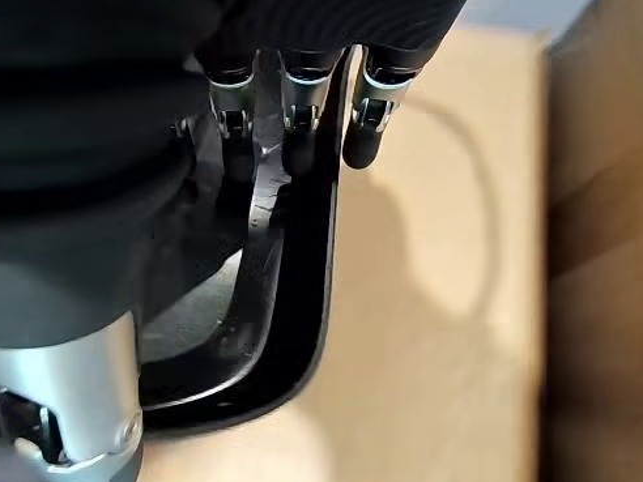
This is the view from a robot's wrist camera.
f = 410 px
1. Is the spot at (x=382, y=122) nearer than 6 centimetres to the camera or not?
No.
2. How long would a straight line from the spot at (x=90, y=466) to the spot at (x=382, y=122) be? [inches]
It comes to 5.0 inches.
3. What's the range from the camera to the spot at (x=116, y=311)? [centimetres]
It's roughly 6.8 centimetres from the lens.
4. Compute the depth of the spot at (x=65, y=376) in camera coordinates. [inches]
The camera is 2.7 inches from the spot at (x=65, y=376).
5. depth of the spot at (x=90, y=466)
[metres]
The depth is 0.080 metres.
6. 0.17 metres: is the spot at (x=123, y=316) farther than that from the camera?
No.
